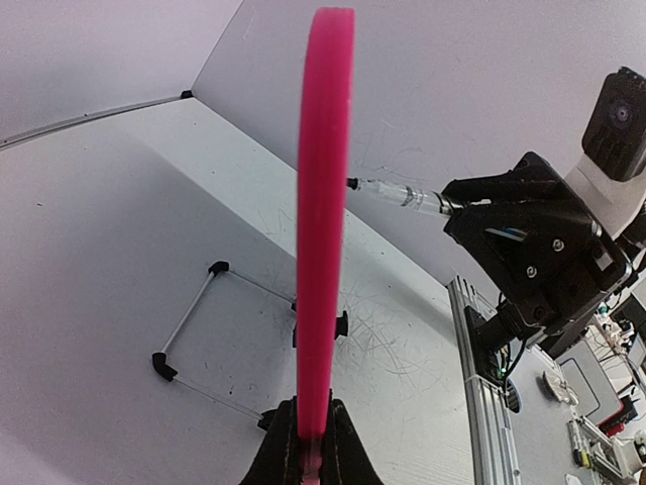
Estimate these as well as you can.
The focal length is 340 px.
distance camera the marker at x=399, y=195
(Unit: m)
0.133 metres
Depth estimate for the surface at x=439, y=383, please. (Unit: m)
0.453 metres
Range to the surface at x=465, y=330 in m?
0.606 metres
